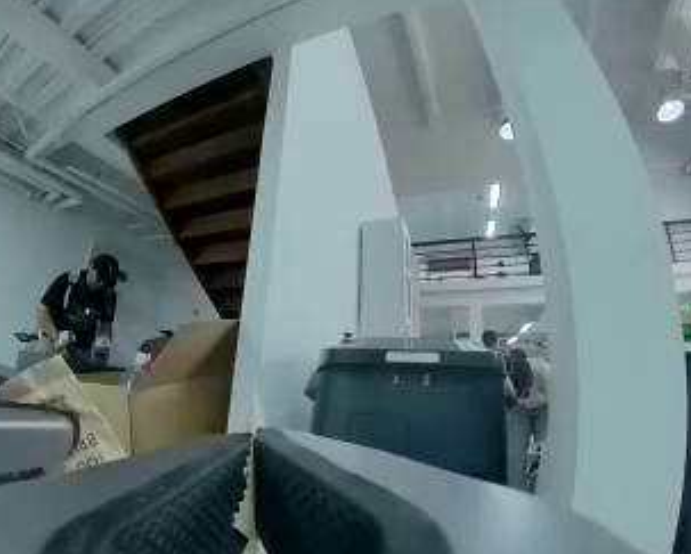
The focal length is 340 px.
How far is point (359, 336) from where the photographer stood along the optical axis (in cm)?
195.8

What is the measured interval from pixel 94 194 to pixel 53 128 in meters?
1.059

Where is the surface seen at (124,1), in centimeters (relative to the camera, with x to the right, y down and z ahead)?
(-101.5, -138.4, 116.0)

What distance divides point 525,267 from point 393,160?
2.971 m

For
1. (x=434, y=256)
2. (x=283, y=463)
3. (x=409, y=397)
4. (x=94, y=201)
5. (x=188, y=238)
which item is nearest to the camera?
(x=283, y=463)

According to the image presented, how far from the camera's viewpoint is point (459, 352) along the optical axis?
840 mm

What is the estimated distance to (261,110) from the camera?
5.878ft

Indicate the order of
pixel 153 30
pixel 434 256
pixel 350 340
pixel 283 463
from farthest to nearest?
pixel 434 256, pixel 153 30, pixel 350 340, pixel 283 463

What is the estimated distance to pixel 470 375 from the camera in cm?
87.6

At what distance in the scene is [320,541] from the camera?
76 mm

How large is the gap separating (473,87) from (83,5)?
16.771 feet

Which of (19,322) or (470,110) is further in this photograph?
(470,110)

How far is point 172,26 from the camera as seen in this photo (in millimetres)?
1328

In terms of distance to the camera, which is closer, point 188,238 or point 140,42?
point 140,42

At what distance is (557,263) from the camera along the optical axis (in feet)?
2.223

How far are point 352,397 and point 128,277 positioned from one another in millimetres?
3586

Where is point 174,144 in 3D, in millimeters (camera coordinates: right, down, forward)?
(-1149, -923, 2059)

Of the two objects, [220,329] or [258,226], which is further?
[258,226]

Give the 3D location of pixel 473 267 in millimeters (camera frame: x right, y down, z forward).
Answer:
(2303, -152, 6237)

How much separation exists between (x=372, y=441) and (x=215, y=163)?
1.912 metres

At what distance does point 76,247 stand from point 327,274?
2983 millimetres

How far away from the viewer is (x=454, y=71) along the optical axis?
453.3 centimetres

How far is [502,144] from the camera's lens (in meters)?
5.728
